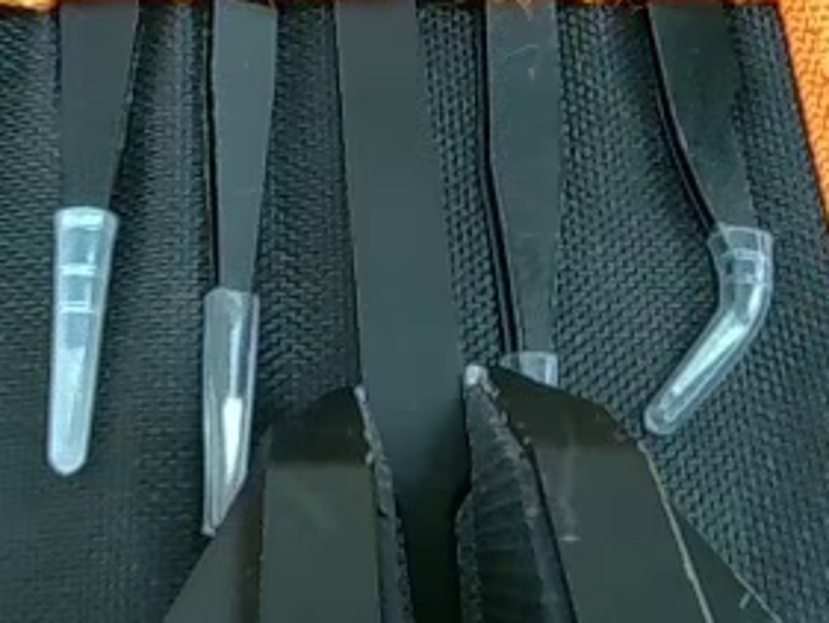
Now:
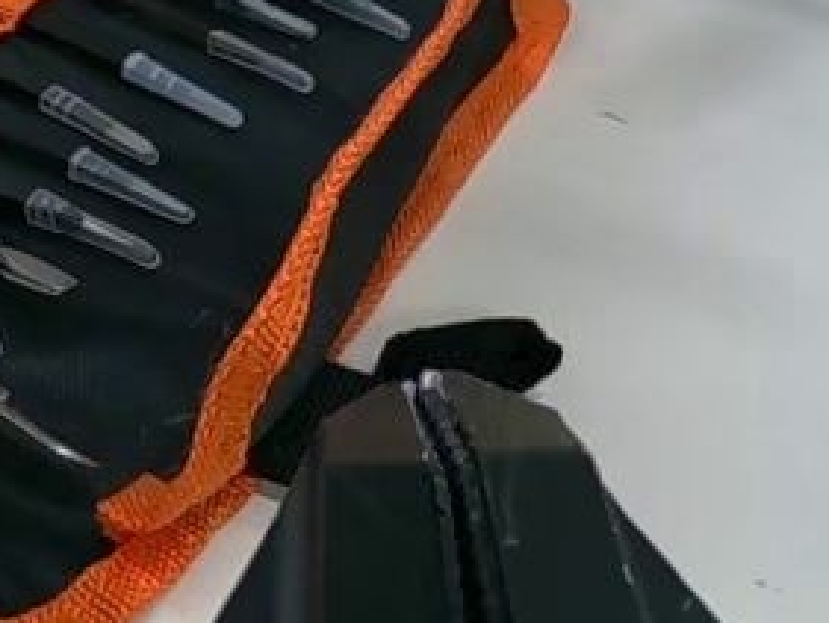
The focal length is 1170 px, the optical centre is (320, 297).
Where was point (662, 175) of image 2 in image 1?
out of view
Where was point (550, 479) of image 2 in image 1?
on the gripper
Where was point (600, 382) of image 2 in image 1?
out of view
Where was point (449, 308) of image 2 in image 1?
out of view
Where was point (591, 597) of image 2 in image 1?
on the gripper
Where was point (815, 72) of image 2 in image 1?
out of view
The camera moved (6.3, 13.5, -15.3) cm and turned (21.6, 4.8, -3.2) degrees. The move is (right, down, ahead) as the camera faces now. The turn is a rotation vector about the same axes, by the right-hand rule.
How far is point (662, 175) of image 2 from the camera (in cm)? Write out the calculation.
Match in image 1: out of view, so can't triangulate
Estimated depth ≈ 21.8 cm
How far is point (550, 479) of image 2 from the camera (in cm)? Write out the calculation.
Match in image 1: it moves with the camera, so can't triangulate
Estimated depth ≈ 7.5 cm
